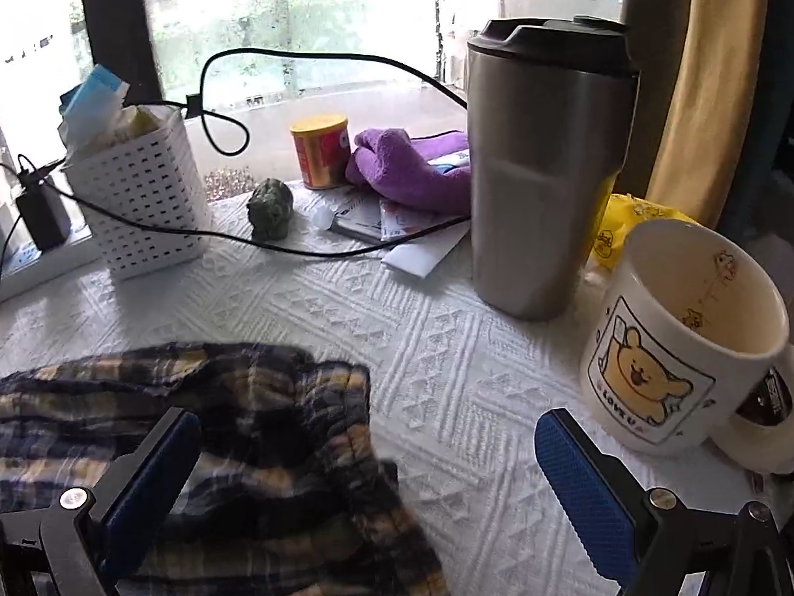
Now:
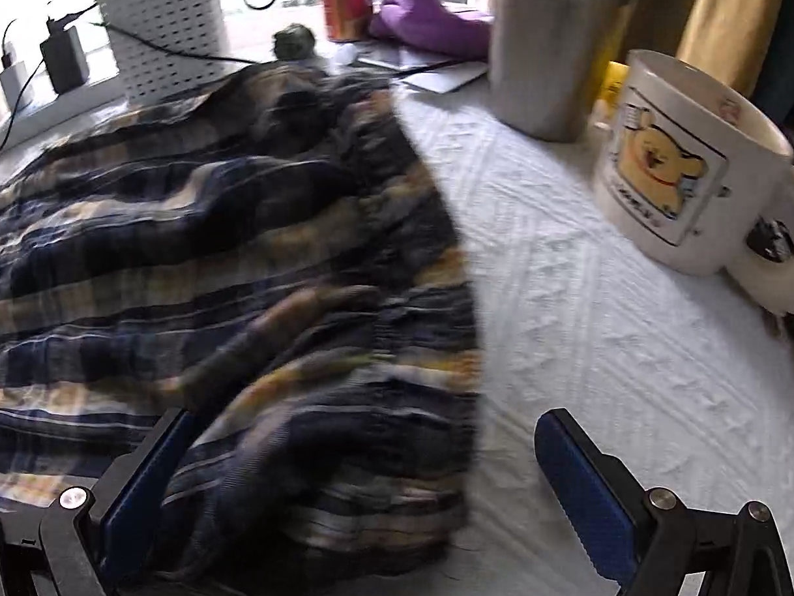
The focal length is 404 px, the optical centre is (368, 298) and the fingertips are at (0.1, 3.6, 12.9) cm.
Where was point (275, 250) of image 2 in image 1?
[279, 554]
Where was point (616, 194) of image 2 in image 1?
[601, 398]
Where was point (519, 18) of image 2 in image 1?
[497, 205]
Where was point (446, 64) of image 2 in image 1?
[426, 232]
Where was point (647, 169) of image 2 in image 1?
[632, 385]
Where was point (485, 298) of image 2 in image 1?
[466, 541]
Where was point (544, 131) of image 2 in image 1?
[530, 312]
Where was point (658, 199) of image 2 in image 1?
[642, 411]
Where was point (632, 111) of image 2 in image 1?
[619, 323]
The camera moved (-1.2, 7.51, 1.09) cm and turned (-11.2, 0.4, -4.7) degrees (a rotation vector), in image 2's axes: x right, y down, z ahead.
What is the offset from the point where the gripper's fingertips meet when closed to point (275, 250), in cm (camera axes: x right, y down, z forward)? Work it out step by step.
Same point in image 1: (279, 554)
Lens distortion: too large to triangulate
Estimated depth ≈ 12.5 cm
Right of the camera = (x - centre x) × depth / focal length = (275 - 368) × 12.5 / 404 = -2.9 cm
Down from the camera = (y - centre y) × depth / focal length = (250 - 298) × 12.5 / 404 = -1.5 cm
Offset = (right, down, depth) - fingertips = (-2.9, -1.5, 12.5) - (0.1, 3.6, 12.9) = (-3.0, -5.1, -0.4) cm
Would closing now pinch that exact spot? no
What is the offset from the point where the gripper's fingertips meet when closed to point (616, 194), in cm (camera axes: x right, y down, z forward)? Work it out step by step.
Same point in image 1: (601, 398)
Lens distortion: too large to triangulate
Estimated depth ≈ 16.6 cm
Right of the camera ≈ 12.2 cm
Down from the camera ≈ -5.1 cm
Offset = (right, down, depth) - fingertips = (12.2, -5.1, 16.6) - (0.1, 3.6, 12.9) = (12.1, -8.7, 3.7) cm
Would closing now pinch that exact spot? no
